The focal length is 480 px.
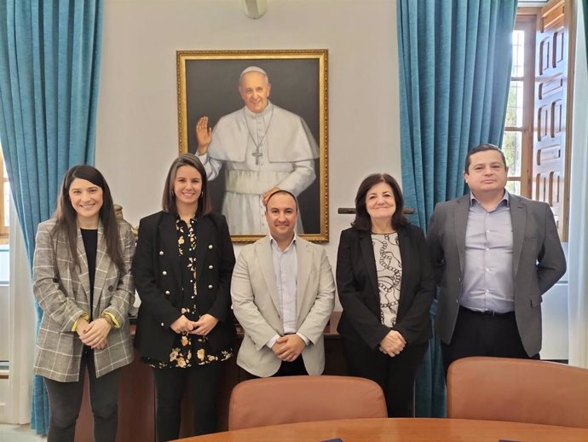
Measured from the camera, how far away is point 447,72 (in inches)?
108

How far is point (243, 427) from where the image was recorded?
133 cm

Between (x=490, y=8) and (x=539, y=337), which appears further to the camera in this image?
(x=490, y=8)

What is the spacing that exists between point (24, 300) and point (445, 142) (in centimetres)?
272

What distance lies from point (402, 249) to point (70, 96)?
2.14 metres

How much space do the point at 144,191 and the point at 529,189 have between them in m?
2.55

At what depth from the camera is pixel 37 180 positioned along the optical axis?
2812 mm

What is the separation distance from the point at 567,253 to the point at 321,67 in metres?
1.90

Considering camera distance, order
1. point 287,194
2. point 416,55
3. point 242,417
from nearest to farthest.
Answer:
point 242,417, point 287,194, point 416,55

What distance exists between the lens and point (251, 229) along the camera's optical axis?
2918 millimetres

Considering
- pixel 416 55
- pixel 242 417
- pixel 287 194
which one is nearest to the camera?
pixel 242 417

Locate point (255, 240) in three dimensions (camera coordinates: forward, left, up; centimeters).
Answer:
(291, 24, -12)

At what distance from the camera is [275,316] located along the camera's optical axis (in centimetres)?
202

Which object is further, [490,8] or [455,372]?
[490,8]

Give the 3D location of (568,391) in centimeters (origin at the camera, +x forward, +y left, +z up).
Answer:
(139, -80, -50)

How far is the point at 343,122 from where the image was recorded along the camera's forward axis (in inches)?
115

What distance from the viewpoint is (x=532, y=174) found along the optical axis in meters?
3.22

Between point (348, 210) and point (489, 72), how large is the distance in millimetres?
1157

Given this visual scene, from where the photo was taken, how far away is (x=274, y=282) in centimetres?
204

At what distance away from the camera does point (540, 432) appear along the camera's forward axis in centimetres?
118

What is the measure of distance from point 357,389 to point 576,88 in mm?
2435

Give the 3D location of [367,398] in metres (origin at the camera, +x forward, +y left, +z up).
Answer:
(1.37, -0.21, -0.51)

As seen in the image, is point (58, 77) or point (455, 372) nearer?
point (455, 372)
